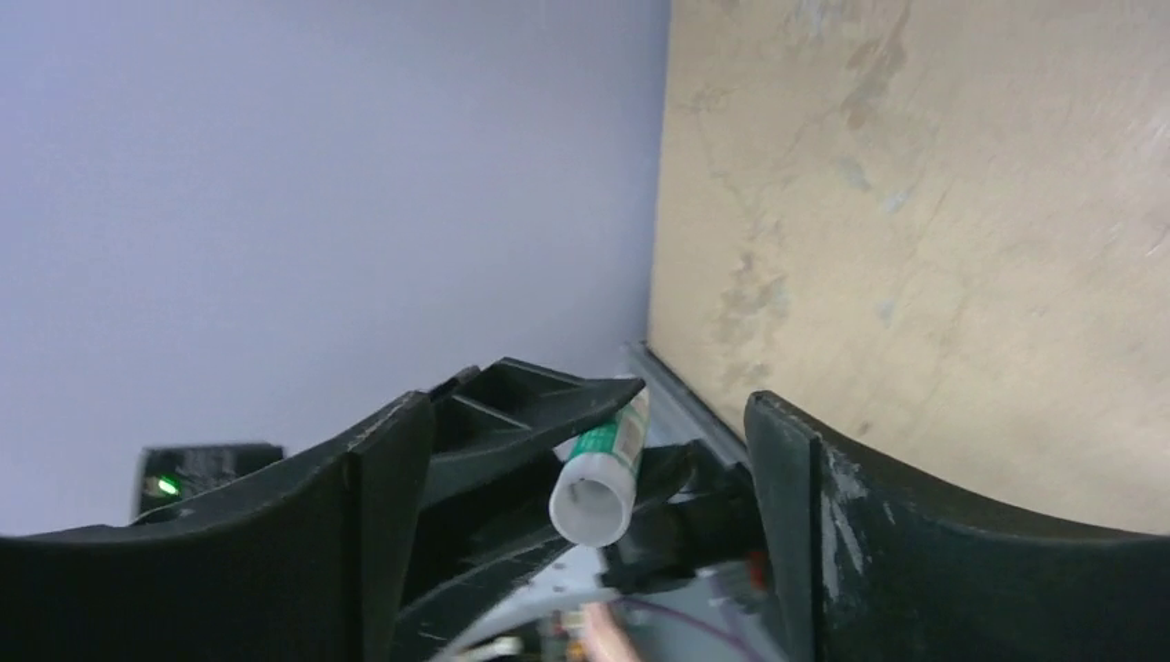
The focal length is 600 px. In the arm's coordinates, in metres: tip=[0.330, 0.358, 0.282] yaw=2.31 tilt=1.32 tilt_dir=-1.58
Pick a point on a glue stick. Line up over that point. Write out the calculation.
Glue stick: at (591, 502)
Going straight down, the gripper lands at: (590, 444)
Offset right in the image ≈ 0.008 m
Offset up in the image ≈ -0.012 m
Image right, in the arm's axes = (cos(yaw), sin(yaw)) = (cos(2.31), sin(2.31)) = (-0.674, 0.739)
Image up, in the arm's axes = (-sin(yaw), cos(yaw)) = (-0.739, -0.674)
Move = offset right × image right + offset up × image up = 0.008 × (-0.674, 0.739) + (-0.012) × (-0.739, -0.674) = (0.003, 0.014) m
New position = tip + move = (0.330, 0.358) + (0.003, 0.014) = (0.333, 0.372) m
Length of the move = √(0.003² + 0.014²) = 0.014 m
Lined up already (within 0.02 m)? 0.014 < 0.02, so yes
